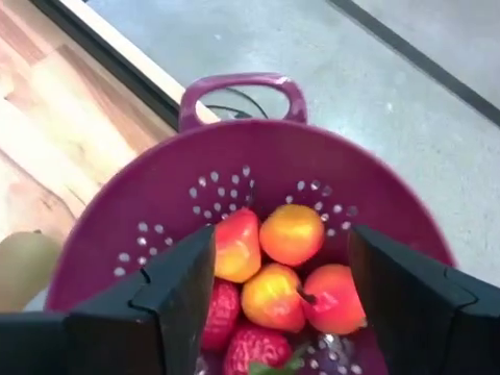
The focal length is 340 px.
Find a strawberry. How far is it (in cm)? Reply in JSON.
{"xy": [225, 303], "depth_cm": 15.5}
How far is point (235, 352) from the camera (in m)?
0.15
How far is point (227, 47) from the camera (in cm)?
139.5
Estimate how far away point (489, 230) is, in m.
1.25
